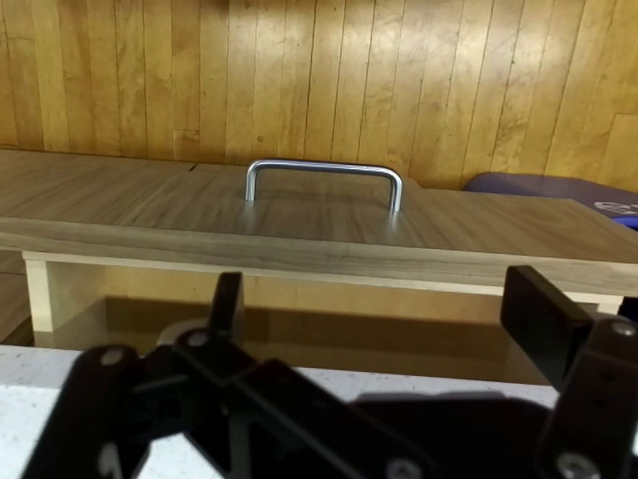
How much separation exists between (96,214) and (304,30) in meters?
0.817

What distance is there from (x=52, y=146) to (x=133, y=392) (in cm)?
110.7

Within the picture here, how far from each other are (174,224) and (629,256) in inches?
10.41

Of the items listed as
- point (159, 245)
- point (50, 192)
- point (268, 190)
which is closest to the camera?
point (159, 245)

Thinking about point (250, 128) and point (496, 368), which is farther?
point (250, 128)

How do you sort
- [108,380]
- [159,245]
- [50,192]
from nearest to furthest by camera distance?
[108,380], [159,245], [50,192]

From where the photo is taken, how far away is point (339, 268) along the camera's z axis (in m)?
0.279

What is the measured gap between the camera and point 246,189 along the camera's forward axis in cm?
33.6

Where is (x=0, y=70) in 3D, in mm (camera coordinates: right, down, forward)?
(-674, -357, 978)

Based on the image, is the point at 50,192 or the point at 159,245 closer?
the point at 159,245

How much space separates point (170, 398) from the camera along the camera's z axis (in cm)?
10.5

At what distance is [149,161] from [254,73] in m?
0.284

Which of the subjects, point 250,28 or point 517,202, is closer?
point 517,202

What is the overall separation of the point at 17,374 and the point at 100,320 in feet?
0.435

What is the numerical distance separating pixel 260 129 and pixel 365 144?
22.9cm

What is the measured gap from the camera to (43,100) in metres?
0.999

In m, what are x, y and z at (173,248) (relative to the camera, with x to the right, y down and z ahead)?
(-0.083, 0.005, 0.271)

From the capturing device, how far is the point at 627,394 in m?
0.089

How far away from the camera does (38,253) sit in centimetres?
28.4

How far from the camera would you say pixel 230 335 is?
0.117 metres

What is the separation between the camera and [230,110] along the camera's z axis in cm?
102.2

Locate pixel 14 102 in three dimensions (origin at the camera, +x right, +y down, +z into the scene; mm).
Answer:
(-658, -295, 999)

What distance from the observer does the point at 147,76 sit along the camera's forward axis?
0.994m
